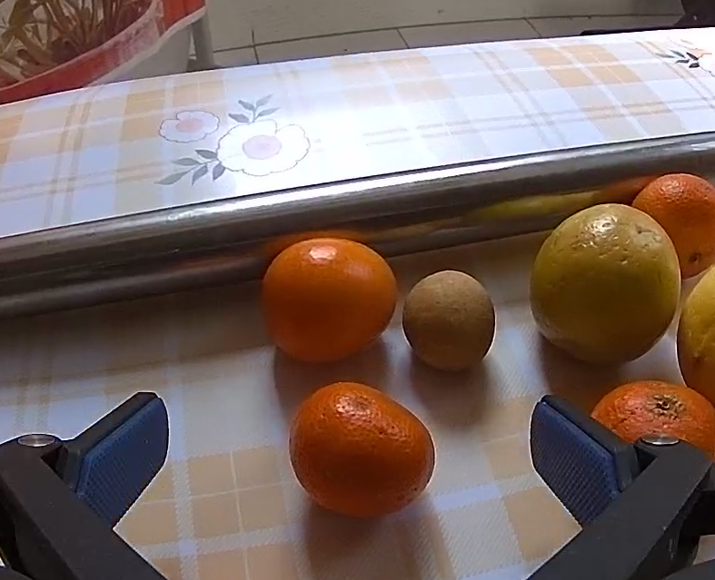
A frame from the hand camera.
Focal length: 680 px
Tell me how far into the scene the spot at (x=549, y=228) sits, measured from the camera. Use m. roughly 0.231 m
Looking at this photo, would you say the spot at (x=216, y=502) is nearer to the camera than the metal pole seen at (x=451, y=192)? yep
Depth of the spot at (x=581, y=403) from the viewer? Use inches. roughly 7.6 in
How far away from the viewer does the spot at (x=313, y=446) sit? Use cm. roughly 15.5 cm
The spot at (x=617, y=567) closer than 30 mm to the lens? nope
